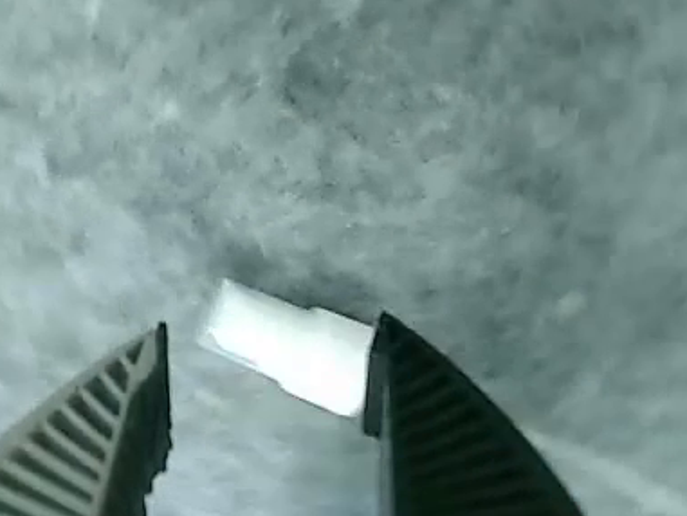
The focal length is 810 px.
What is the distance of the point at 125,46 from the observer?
16.4 centimetres

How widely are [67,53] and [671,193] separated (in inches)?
5.49

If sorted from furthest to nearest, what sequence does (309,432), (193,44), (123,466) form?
(309,432) > (193,44) > (123,466)

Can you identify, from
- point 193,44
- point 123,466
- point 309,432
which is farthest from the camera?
point 309,432

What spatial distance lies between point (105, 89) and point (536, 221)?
0.103 meters

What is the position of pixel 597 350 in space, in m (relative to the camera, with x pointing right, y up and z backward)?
(0.066, -0.024, -0.219)

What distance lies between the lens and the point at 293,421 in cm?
22.0

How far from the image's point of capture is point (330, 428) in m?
0.223

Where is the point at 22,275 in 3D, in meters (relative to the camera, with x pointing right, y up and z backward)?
(-0.077, -0.004, -0.189)

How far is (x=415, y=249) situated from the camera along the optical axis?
197 millimetres

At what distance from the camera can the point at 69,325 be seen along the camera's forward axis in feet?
0.647

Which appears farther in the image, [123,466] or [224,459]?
[224,459]

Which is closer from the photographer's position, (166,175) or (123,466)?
(123,466)

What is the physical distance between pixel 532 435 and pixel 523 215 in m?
0.071

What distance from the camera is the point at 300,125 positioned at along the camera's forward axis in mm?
177

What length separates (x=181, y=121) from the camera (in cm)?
17.4

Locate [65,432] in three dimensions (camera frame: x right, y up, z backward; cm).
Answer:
(-3.6, -2.2, -10.2)

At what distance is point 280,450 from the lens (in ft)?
0.739

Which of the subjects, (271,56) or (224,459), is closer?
(271,56)

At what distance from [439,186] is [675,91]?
53mm

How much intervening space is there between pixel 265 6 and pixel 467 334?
3.84 inches

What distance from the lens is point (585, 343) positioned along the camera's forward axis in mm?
218

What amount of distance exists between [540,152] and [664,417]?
9.3cm
